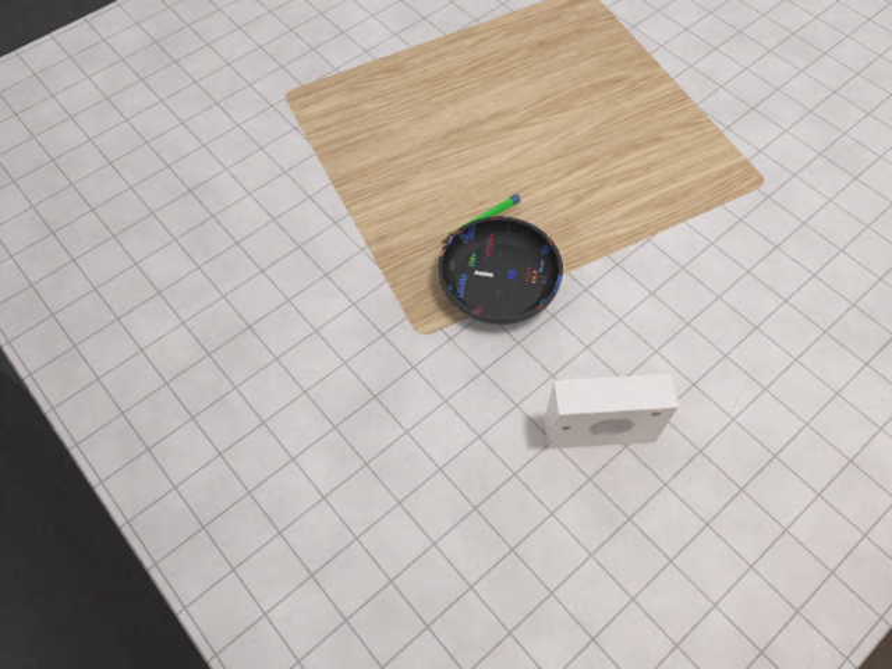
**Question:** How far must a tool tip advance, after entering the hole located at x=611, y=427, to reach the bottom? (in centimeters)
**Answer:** 1.1 cm

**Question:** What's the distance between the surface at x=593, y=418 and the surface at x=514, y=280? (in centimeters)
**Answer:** 17.5 cm

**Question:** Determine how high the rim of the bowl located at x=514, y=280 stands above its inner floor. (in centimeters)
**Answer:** 2.2 cm

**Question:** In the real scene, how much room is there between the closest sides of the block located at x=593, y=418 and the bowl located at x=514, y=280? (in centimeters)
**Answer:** 8.3 cm

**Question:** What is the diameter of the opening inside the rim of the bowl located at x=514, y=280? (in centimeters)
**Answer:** 10.4 cm

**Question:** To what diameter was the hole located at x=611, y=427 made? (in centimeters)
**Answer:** 3.6 cm

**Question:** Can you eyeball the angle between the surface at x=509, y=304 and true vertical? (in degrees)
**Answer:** 90 deg

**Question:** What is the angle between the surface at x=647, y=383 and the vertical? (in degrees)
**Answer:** 90 deg

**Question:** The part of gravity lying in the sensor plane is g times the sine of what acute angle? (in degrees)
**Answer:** 29 deg

